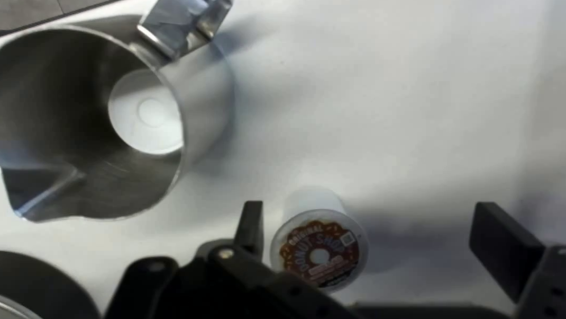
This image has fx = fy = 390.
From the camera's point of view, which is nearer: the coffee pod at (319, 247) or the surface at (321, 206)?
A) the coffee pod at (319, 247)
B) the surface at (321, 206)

A) the coffee pod at (319, 247)

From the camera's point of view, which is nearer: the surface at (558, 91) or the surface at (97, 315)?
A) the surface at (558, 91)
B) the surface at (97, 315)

A) the surface at (558, 91)

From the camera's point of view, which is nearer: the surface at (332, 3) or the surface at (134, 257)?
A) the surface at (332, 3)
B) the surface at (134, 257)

A) the surface at (332, 3)

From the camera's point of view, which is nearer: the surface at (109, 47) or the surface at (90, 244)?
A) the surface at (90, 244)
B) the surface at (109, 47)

B) the surface at (109, 47)

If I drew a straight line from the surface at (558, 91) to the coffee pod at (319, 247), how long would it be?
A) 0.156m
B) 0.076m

A) 0.156m

